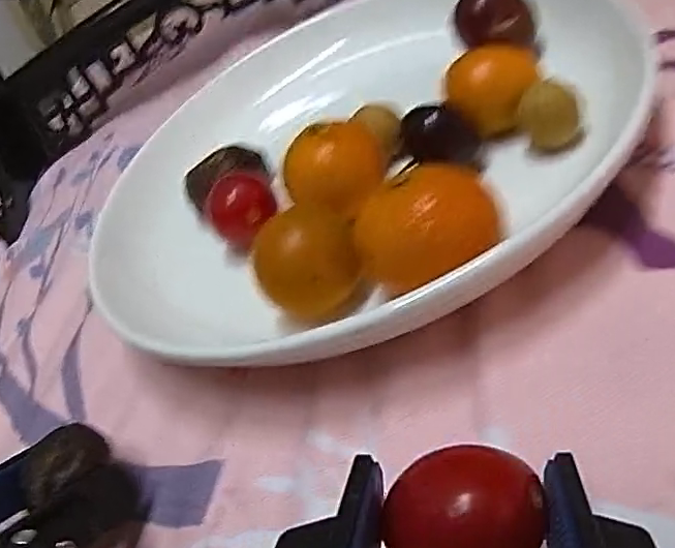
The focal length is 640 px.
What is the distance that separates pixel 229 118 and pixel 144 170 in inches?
2.29

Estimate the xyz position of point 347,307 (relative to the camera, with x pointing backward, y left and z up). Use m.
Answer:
(-0.214, -0.003, -0.011)

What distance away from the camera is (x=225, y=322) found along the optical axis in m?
0.24

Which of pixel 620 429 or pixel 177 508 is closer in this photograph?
pixel 620 429

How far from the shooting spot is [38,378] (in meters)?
0.30

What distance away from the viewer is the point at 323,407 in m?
0.20

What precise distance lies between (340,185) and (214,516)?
0.12 meters

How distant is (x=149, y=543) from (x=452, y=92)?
0.648ft

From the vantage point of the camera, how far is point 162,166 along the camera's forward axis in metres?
0.33

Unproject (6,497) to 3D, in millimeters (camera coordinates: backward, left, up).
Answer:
(-198, 123, -76)

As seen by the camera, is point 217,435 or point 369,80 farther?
point 369,80

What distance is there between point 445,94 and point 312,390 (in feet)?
0.41

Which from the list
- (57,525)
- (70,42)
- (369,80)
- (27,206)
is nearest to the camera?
(57,525)

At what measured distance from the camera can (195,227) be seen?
0.30 metres

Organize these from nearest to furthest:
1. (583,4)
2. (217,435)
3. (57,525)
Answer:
(57,525), (217,435), (583,4)

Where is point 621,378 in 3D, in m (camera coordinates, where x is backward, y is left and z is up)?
(-0.159, -0.077, -0.029)

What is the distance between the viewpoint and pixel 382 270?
0.19m

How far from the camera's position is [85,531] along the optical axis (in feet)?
0.57

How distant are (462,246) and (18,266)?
0.35 meters

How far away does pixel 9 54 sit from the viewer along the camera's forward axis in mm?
1329

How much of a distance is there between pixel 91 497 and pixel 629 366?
16.9 cm

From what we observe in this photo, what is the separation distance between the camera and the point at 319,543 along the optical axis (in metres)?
0.09

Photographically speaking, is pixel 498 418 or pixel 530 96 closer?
pixel 498 418
